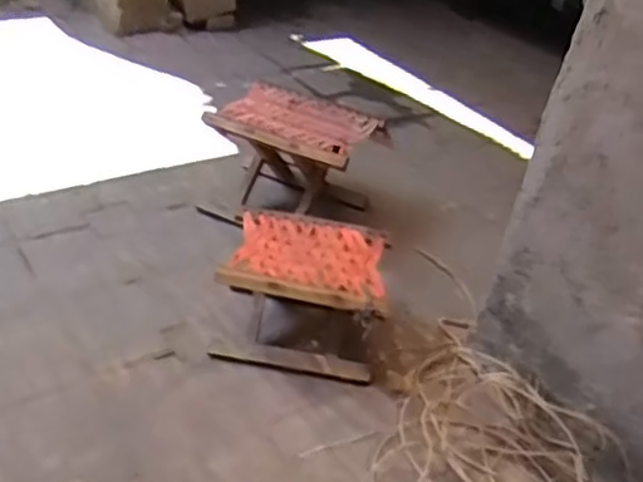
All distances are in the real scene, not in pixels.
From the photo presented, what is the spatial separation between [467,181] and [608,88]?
43.90 inches

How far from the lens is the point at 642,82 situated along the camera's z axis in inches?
40.65

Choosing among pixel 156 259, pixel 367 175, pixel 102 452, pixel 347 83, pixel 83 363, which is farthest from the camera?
pixel 347 83

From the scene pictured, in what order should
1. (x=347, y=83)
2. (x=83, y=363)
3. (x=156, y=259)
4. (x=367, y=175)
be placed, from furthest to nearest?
(x=347, y=83) → (x=367, y=175) → (x=156, y=259) → (x=83, y=363)

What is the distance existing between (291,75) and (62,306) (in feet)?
4.548

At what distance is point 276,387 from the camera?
129.1 cm

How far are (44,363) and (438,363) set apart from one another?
27.09 inches

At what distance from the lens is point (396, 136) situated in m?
2.279

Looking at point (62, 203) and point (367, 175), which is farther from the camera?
point (367, 175)

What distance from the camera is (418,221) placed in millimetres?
2081

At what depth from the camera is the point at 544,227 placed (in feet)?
3.997

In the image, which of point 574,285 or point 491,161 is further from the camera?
point 491,161

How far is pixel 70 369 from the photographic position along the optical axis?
1.246 metres

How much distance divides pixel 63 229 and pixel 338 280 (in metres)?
0.635

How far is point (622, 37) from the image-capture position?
1047 millimetres

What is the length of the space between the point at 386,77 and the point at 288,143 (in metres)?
1.153

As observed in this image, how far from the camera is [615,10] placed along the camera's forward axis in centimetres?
104.9

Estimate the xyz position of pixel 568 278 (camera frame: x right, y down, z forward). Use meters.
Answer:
(0.385, 0.058, 1.207)

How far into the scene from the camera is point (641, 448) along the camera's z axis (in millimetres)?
1173

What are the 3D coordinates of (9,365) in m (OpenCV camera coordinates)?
(-0.515, 0.206, 1.227)

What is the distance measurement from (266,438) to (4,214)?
0.770 m

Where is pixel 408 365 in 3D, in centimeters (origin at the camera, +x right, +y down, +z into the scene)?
(16.0, 23.0, 140.9)

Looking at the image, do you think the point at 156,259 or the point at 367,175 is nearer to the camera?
the point at 156,259
